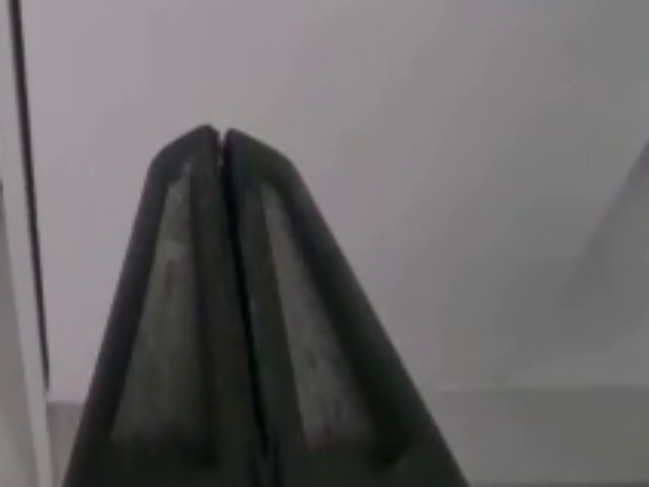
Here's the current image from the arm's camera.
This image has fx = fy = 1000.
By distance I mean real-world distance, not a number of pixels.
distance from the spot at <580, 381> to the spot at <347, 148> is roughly 19.1cm
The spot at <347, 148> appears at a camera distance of 34.9cm.
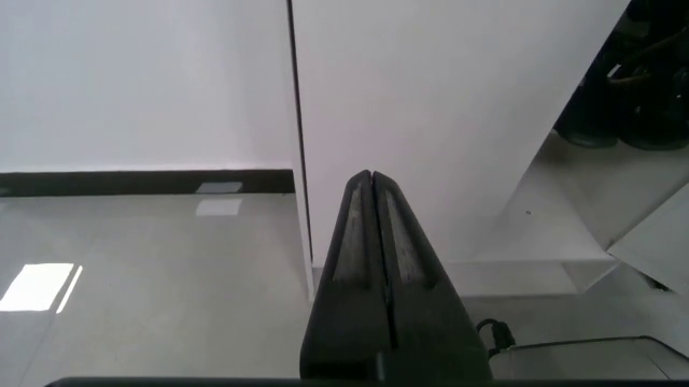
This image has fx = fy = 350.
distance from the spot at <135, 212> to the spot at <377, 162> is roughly 43.6cm
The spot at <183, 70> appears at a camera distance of 43.6cm.
